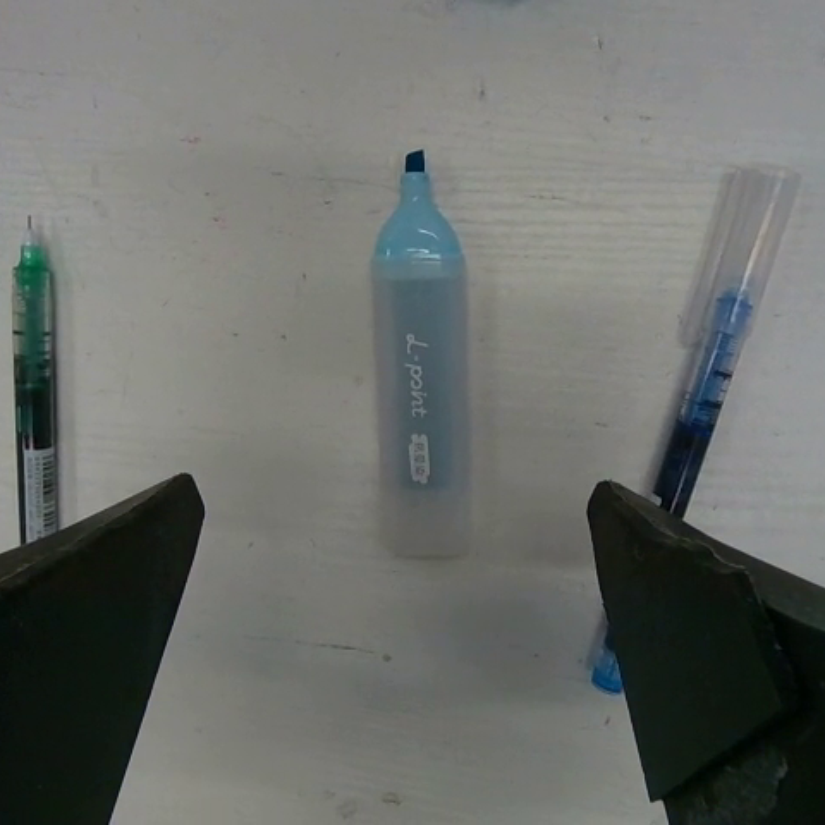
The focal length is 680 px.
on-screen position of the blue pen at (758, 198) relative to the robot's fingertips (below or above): Above.
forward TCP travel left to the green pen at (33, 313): 6 cm.
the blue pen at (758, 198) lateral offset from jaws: 9 cm to the right.
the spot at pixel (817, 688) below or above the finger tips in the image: Below.
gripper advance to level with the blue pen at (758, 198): 7 cm.
